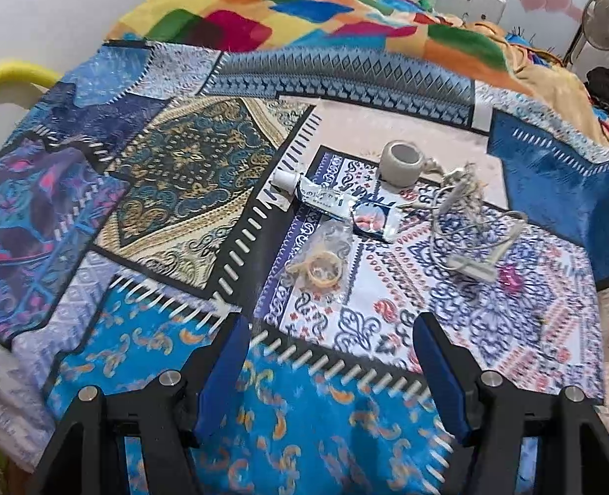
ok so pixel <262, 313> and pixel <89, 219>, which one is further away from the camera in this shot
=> Pixel <89, 219>
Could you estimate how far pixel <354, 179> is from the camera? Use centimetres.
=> About 24.9 cm
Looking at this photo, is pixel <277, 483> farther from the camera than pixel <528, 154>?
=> No
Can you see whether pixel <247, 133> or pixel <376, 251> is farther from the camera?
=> Pixel <247, 133>
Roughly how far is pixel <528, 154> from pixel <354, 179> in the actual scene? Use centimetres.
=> About 28.1 cm
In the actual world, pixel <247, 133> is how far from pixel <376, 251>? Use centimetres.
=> About 17.3 cm
